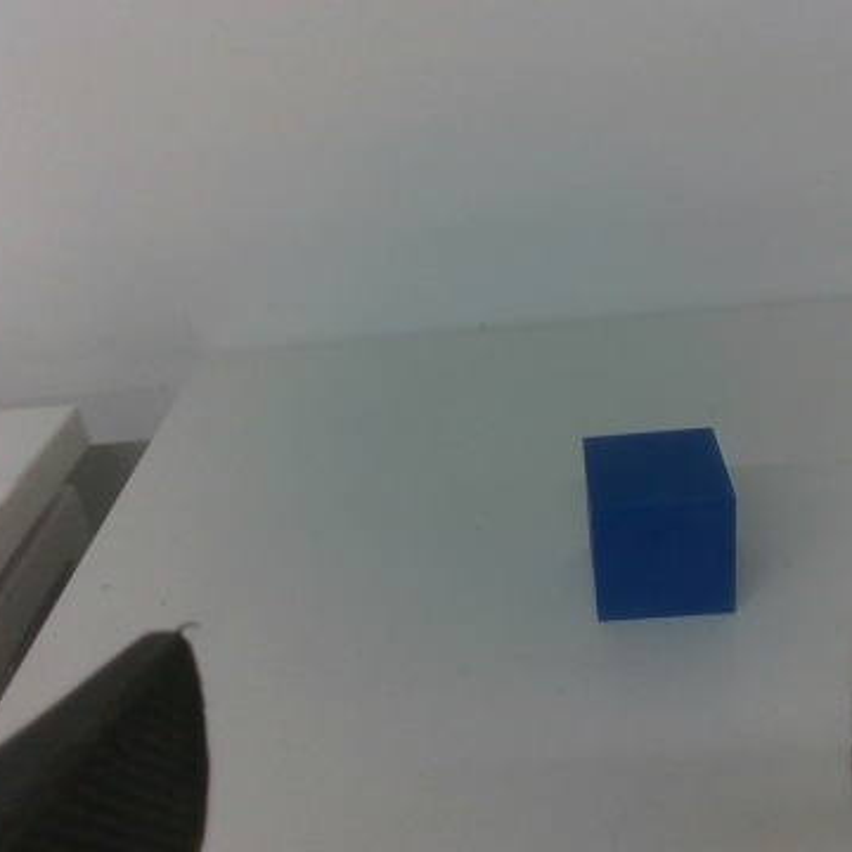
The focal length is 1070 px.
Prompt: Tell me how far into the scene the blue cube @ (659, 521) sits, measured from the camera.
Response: Estimated at 37.4 cm.

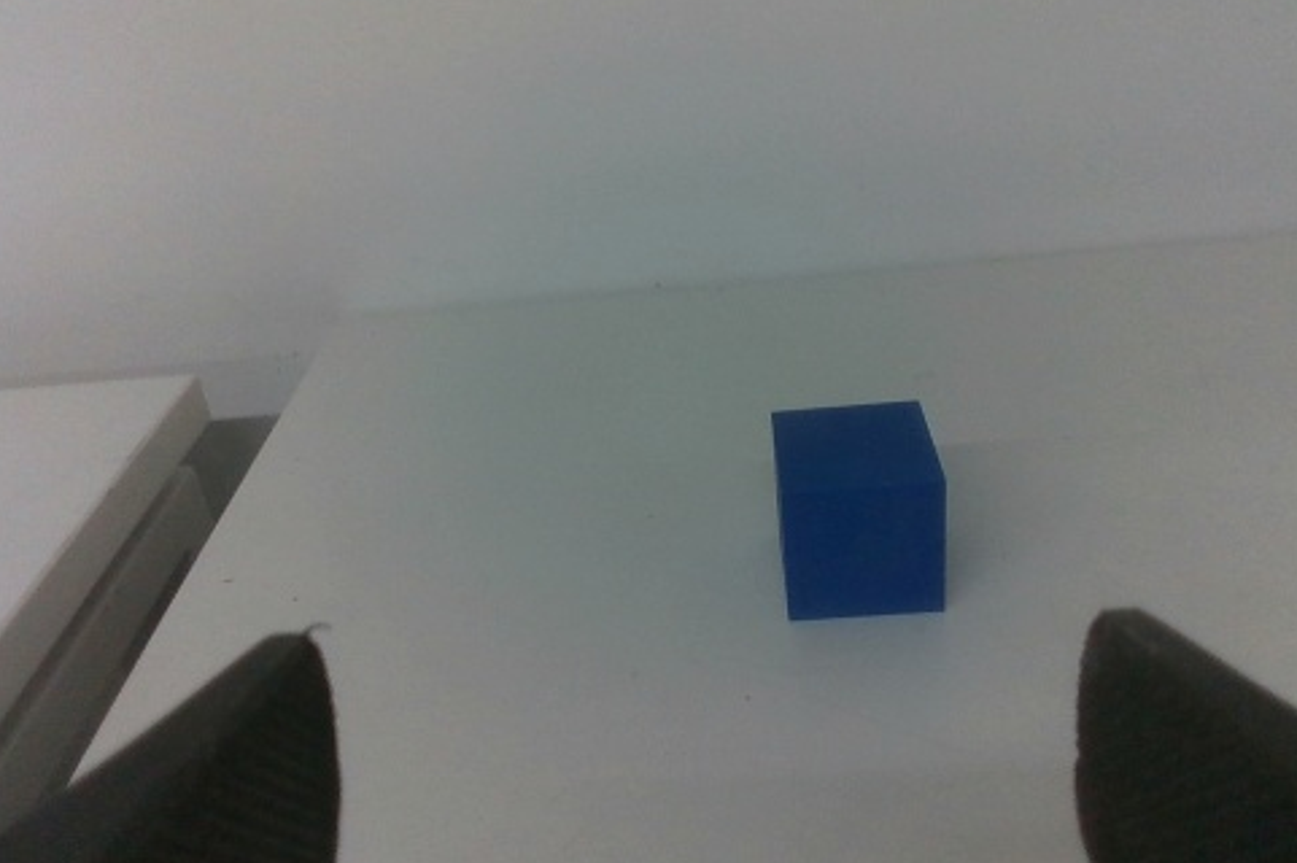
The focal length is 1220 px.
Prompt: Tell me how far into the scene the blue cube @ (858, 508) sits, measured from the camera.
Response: Estimated at 37.3 cm.

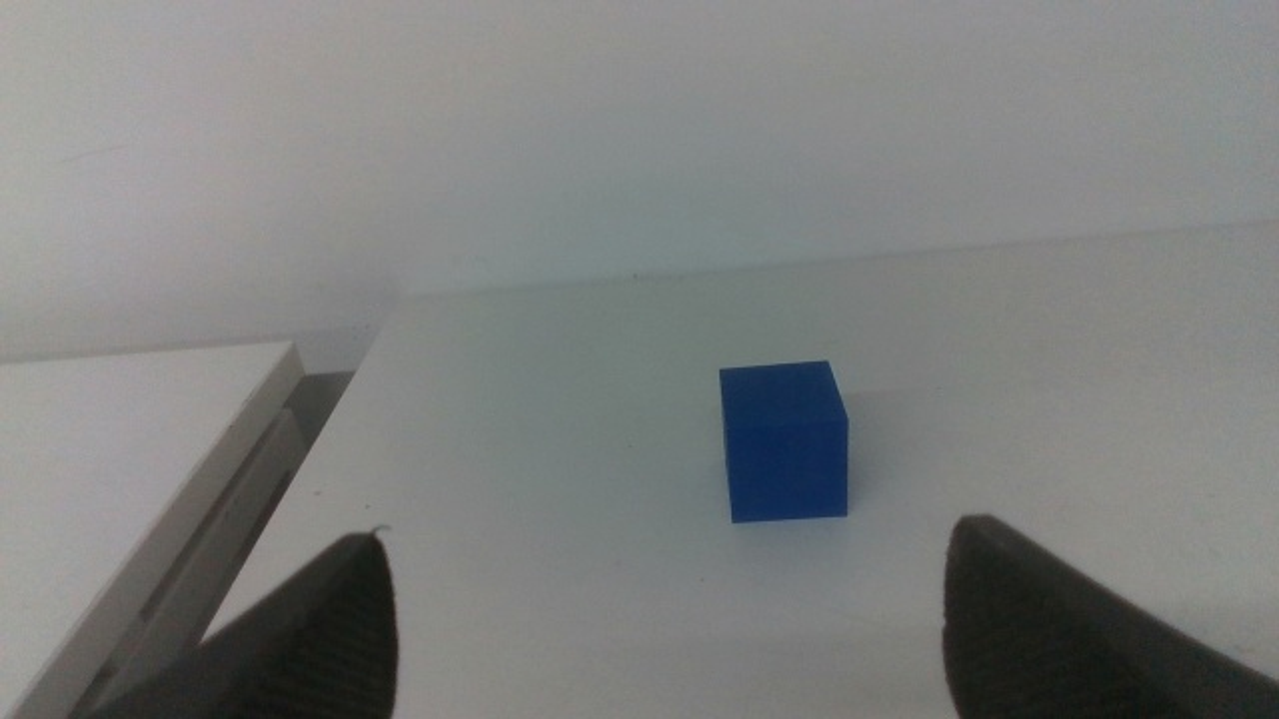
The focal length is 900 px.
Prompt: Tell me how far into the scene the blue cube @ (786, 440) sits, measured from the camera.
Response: Estimated at 37.3 cm.

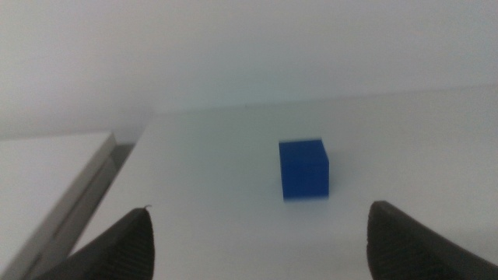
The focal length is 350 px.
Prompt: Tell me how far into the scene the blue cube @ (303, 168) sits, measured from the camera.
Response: Estimated at 37.3 cm.

